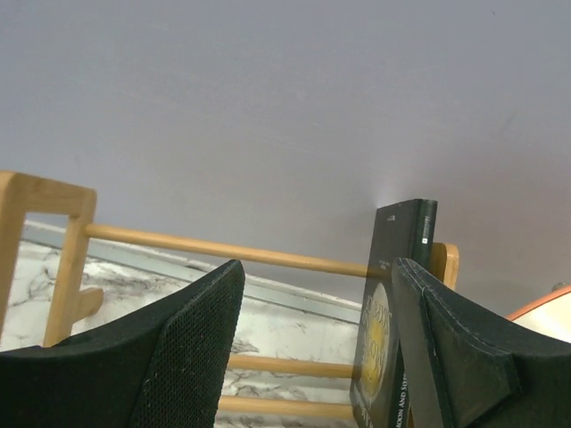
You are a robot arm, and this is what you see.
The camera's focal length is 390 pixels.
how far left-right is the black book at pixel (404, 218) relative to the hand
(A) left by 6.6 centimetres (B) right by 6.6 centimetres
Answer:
(B) right by 6.6 centimetres
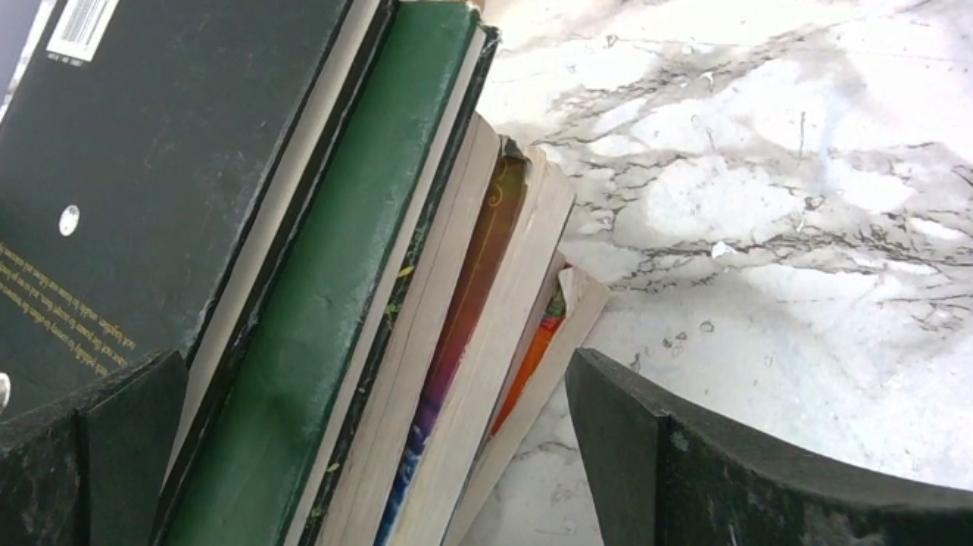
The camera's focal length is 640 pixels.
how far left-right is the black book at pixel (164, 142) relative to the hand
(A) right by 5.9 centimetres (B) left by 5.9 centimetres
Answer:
(B) left by 5.9 centimetres
